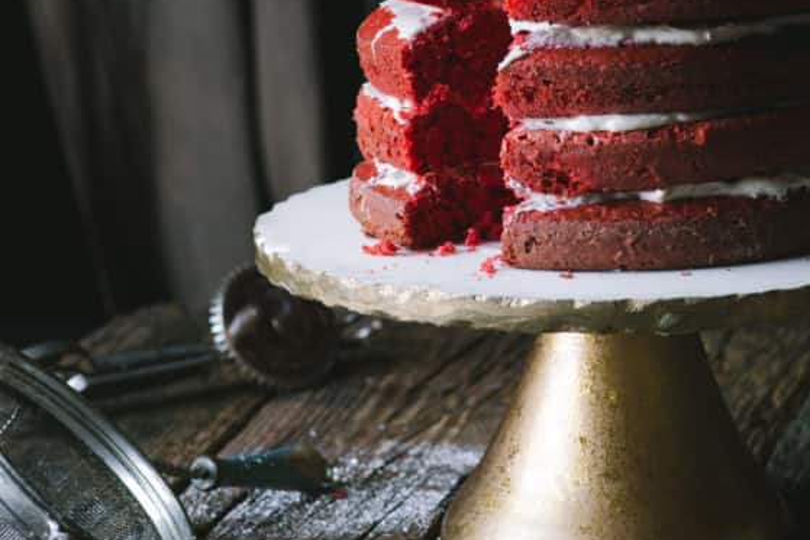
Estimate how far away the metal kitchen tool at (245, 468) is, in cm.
157.0
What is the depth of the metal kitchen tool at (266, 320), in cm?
171.2
